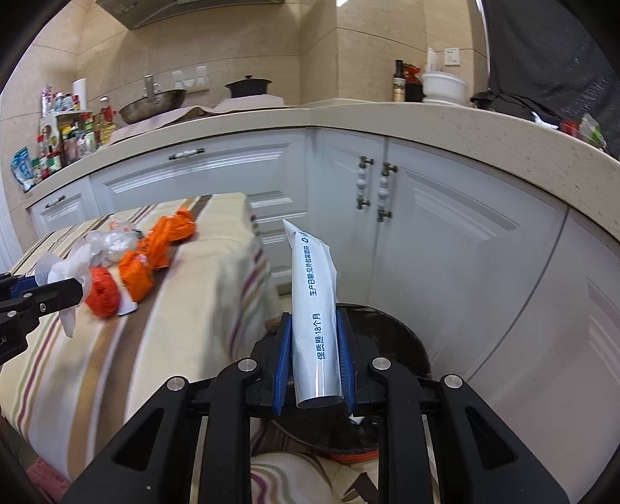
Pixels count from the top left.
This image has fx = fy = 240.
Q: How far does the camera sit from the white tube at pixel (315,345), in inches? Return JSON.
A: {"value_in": 3.8}
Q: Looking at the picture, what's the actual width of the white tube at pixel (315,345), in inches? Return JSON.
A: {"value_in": 0.8}
